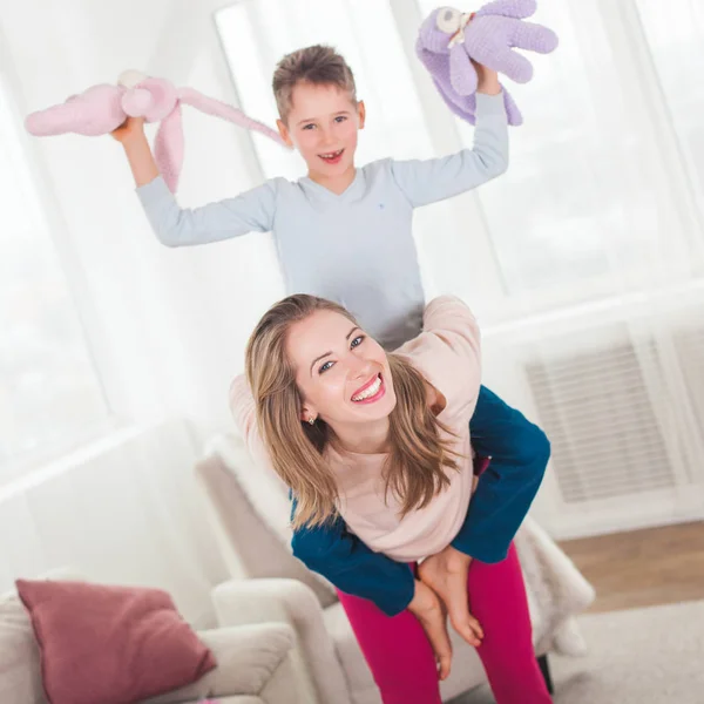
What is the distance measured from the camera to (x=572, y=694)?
2.23 meters

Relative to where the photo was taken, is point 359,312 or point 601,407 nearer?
point 359,312

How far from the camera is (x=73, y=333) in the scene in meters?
3.18

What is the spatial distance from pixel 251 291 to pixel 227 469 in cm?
101

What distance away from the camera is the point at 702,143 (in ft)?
9.53

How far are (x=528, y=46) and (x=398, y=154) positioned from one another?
1.70 meters

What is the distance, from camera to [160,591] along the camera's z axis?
7.16 feet

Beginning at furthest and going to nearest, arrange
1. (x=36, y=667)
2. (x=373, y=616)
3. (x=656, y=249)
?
(x=656, y=249) → (x=36, y=667) → (x=373, y=616)

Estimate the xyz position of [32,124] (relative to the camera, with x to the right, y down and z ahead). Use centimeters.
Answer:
(-51, -36, 159)

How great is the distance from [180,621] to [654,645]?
1.09 m

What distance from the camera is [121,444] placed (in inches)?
119

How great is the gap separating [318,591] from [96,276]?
4.40 ft

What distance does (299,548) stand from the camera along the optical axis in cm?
156

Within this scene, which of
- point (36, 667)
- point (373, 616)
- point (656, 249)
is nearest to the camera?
point (373, 616)

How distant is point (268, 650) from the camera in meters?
2.04

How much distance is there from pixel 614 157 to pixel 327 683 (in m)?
1.77

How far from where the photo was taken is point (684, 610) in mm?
2449

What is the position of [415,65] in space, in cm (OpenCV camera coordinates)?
(21, -93, 323)

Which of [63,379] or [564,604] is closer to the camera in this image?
[564,604]

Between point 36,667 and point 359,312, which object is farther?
point 36,667

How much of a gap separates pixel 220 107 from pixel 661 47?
5.63 feet

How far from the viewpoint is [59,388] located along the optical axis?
120 inches

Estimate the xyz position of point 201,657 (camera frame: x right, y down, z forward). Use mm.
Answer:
(-308, 625, 2037)
